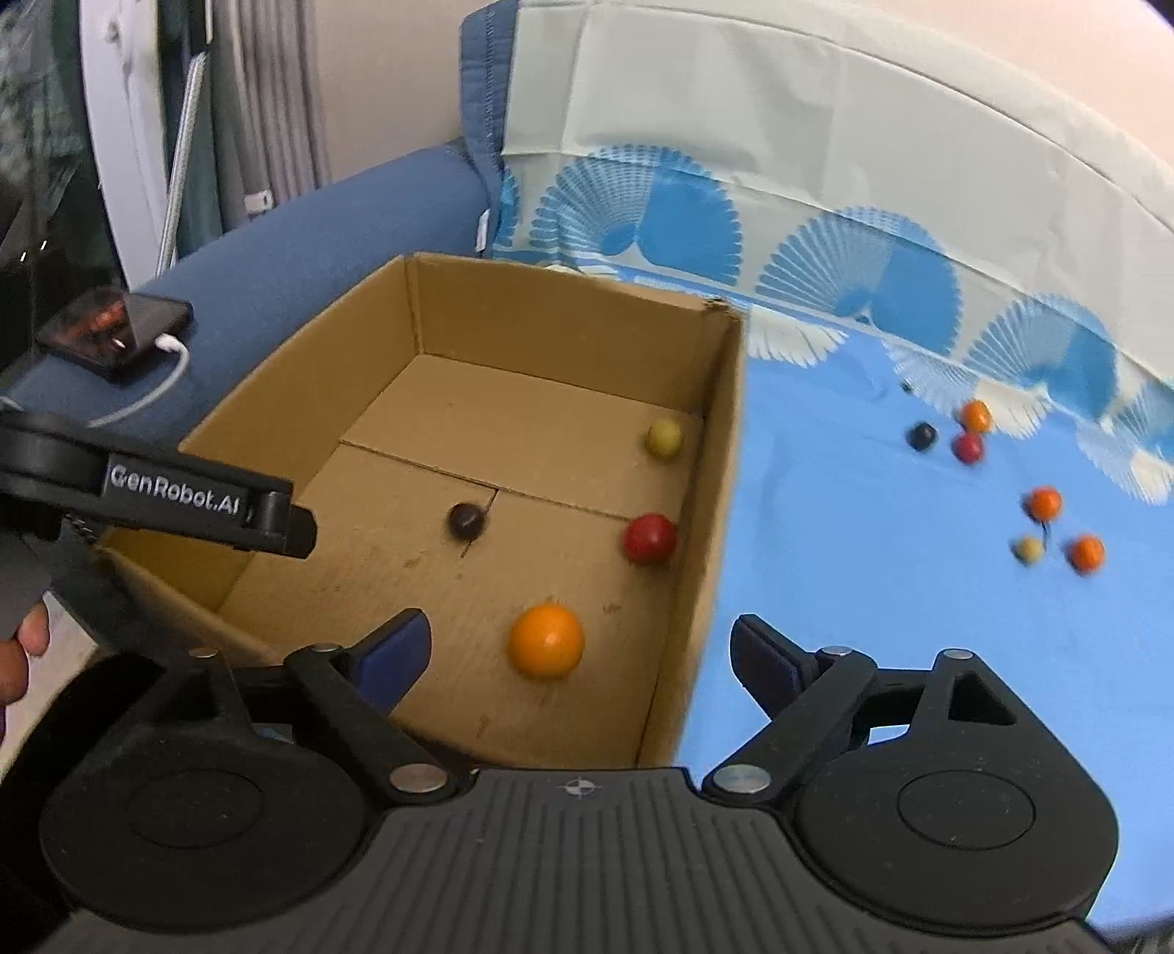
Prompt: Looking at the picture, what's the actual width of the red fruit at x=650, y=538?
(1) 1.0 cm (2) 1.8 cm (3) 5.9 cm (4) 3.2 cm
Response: (4) 3.2 cm

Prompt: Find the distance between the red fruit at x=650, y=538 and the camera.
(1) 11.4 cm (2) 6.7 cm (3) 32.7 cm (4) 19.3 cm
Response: (3) 32.7 cm

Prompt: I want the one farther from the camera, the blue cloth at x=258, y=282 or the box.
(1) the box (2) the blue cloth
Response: (1) the box

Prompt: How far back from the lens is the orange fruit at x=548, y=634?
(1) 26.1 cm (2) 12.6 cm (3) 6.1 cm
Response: (1) 26.1 cm

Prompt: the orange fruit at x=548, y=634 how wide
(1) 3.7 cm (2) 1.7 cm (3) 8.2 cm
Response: (1) 3.7 cm

